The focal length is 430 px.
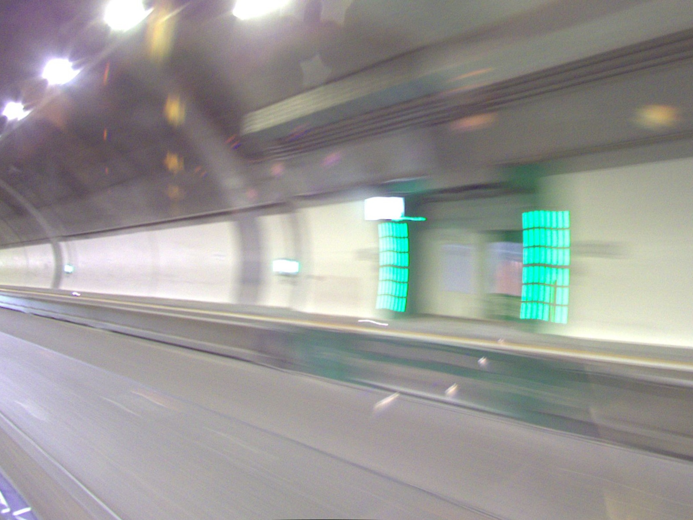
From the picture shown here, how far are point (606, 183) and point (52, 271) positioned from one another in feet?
105

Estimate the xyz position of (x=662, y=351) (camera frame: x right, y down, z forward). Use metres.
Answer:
(4.63, 1.31, 6.55)

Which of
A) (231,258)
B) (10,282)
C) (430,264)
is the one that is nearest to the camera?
(430,264)

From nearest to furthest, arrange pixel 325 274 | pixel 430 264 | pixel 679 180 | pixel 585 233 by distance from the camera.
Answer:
pixel 679 180
pixel 585 233
pixel 430 264
pixel 325 274

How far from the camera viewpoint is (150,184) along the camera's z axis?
56.4ft

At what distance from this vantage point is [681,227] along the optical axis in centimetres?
731

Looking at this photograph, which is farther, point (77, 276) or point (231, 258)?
point (77, 276)

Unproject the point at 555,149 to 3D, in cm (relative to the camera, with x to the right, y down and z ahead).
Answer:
(384, -199, 813)

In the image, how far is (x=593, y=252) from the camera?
8.08 metres

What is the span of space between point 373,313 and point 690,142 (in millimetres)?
6848

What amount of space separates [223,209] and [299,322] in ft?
21.7

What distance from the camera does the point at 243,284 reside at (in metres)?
15.3

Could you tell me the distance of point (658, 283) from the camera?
294 inches

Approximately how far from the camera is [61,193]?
22.2 metres

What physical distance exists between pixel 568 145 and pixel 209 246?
42.0ft

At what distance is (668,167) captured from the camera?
23.8 feet

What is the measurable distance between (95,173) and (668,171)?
2030cm

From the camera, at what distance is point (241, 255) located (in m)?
15.5

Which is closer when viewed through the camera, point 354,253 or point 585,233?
point 585,233

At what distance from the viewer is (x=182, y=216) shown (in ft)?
56.5

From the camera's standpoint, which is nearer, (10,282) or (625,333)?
(625,333)

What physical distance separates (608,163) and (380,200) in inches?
179

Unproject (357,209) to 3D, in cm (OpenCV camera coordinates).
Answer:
(27, -127, 1130)
